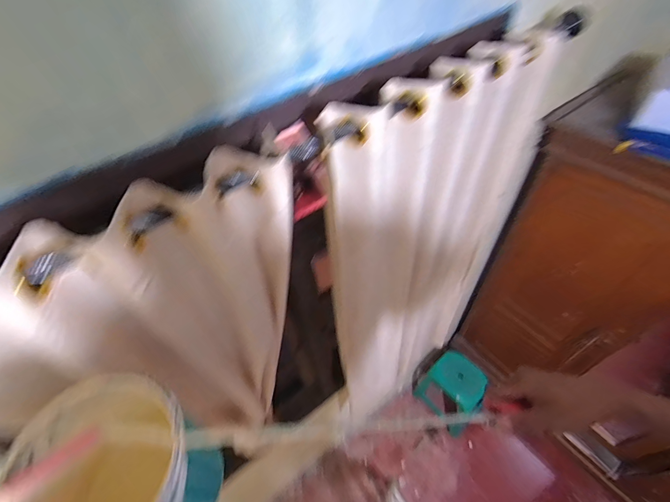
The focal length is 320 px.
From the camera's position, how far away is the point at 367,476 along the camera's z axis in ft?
7.12

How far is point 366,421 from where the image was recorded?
2324 millimetres

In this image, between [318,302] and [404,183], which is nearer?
[404,183]

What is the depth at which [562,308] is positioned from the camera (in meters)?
1.62

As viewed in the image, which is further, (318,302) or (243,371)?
(318,302)

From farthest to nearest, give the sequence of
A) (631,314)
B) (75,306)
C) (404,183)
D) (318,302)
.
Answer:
(631,314) > (318,302) > (404,183) > (75,306)

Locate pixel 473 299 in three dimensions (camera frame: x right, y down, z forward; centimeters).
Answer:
(88.3, 31.2, 203.6)

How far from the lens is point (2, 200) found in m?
0.38

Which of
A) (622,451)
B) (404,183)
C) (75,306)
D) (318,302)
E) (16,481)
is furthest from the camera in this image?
(622,451)

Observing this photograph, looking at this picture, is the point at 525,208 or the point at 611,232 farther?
the point at 525,208

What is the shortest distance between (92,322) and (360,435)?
227.6 cm

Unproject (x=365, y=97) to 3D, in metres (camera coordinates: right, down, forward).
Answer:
(0.063, -0.321, 0.668)

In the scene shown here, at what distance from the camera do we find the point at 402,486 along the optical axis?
2.12 m

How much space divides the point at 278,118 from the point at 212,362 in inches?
19.46

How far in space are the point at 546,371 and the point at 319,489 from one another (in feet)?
5.43

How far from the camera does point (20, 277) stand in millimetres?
345

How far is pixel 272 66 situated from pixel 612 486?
2.79 meters

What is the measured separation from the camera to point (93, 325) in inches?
17.72

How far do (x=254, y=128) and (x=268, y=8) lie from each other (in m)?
0.17

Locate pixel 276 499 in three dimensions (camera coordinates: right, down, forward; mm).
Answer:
(-392, 1659, 2126)

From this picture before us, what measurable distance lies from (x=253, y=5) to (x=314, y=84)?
0.457ft

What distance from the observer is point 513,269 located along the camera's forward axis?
1.73m

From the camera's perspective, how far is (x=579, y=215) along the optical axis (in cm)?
129.9
